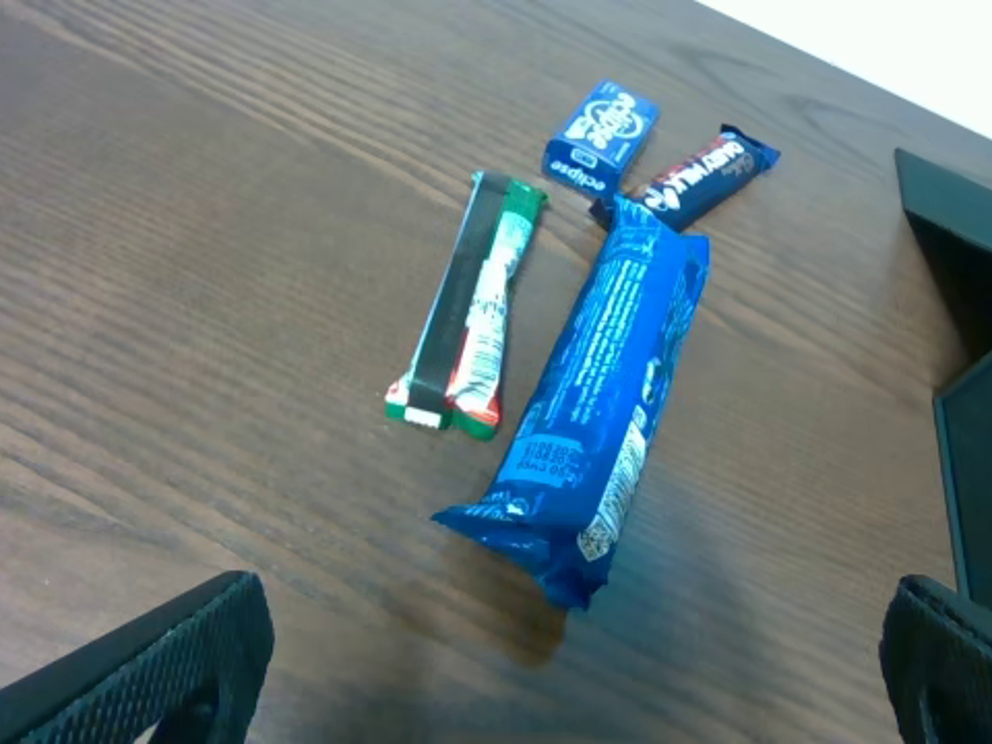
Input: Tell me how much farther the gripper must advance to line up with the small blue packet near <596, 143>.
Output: 280 millimetres
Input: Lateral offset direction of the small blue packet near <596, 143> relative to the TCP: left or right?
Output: right
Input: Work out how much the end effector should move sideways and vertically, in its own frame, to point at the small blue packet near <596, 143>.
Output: 12 millimetres to the right; 28 millimetres up
